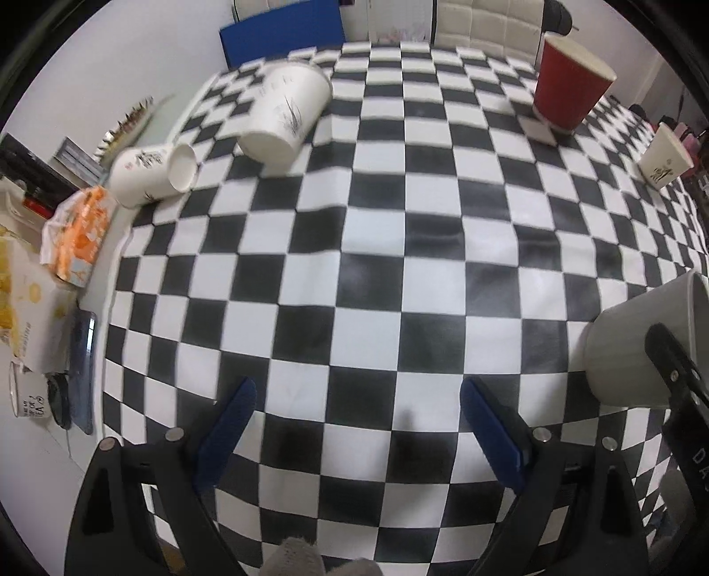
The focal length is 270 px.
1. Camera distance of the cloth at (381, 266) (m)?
0.253
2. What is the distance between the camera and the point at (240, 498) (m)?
0.213
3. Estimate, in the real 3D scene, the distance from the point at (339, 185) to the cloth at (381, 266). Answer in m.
0.107
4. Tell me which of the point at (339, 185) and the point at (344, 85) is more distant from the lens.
point at (344, 85)
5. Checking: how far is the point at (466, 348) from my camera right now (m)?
0.226
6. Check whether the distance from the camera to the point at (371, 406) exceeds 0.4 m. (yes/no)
No.
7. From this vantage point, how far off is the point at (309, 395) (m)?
0.233
